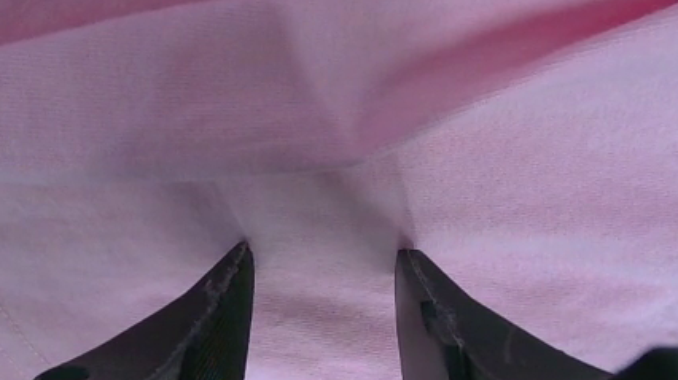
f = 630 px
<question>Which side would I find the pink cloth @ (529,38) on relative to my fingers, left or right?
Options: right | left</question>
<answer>right</answer>
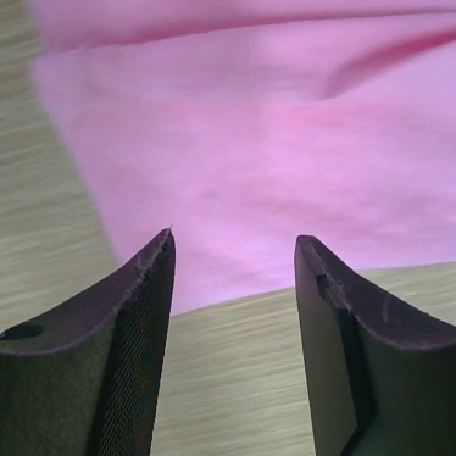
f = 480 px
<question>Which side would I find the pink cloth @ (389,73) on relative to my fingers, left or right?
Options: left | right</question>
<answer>right</answer>
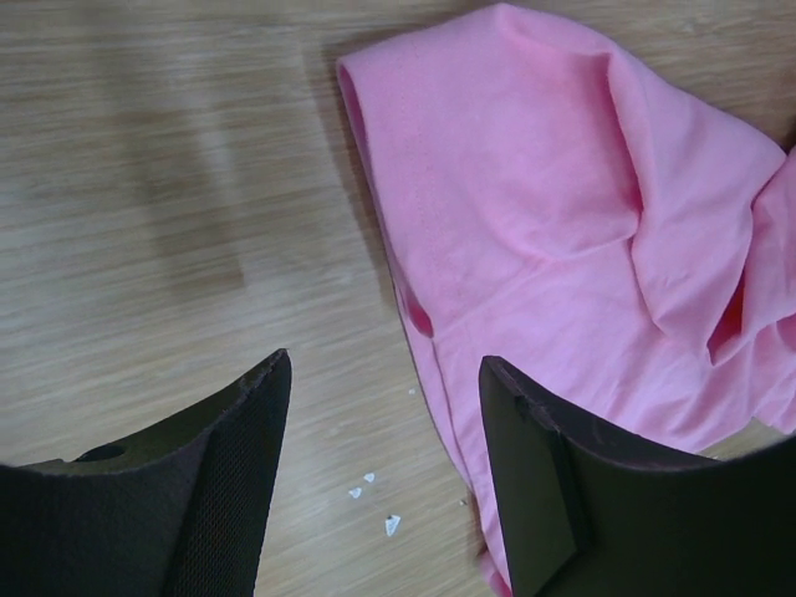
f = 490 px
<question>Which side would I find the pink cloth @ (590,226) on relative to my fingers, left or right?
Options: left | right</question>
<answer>right</answer>
